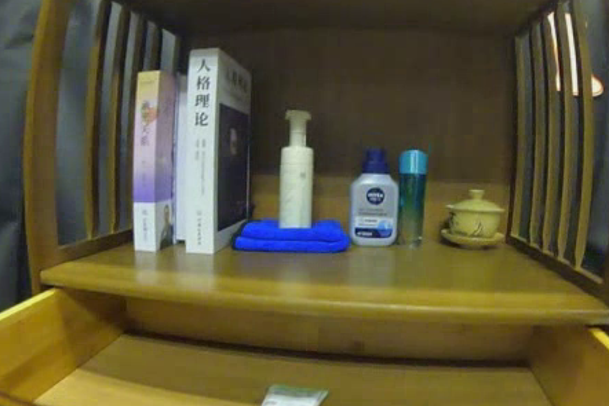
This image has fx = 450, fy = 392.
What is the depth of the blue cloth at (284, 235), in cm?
52.4
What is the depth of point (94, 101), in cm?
44.2
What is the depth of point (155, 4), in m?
0.491
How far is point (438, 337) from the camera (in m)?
0.446
